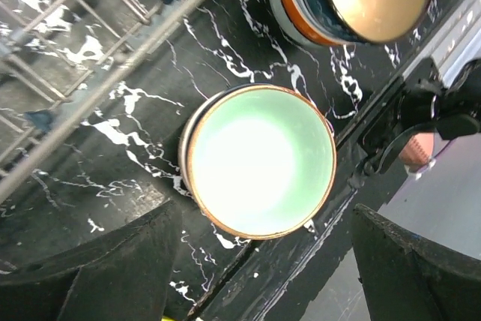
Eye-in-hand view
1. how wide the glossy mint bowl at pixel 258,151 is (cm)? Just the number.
12.2
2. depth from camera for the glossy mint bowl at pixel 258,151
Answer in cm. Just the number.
27.8
